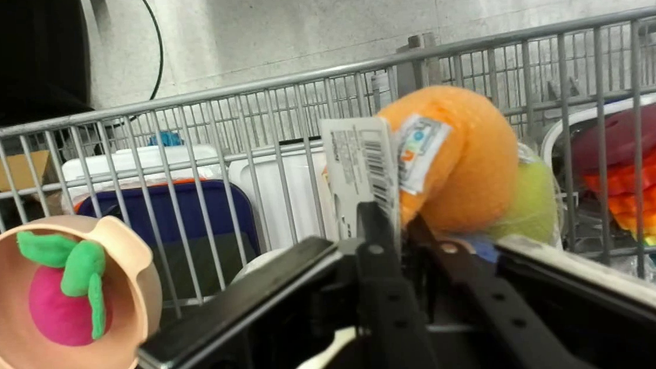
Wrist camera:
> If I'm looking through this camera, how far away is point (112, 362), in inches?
Roughly 11.3 in.
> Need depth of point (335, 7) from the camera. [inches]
Roughly 36.7 in.
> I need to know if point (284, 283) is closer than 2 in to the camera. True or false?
False
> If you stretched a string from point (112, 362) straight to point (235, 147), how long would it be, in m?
Looks like 0.728 m.
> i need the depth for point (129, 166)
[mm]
Somewhere near 735 mm.
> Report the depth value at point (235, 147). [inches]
About 38.7 in from the camera.
